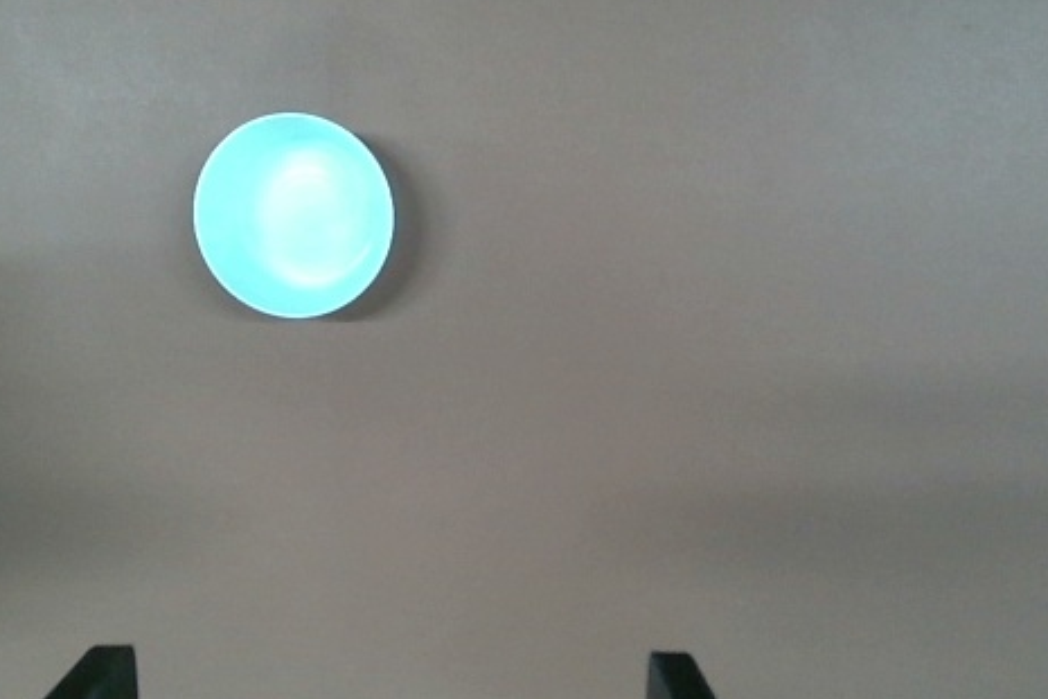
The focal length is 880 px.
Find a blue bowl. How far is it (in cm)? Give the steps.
Position in the image: (291, 215)
Edge pixels: (294, 113), (294, 319)
Size in pixels = 319 - 113 = 206 px
Physical size ≈ 12.3 cm
Depth = focal length · physical size / size in pixels = 880 · 12.3 / 206 = 52.5 cm
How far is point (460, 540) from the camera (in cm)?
58.8
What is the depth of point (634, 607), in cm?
58.9
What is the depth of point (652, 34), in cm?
52.5
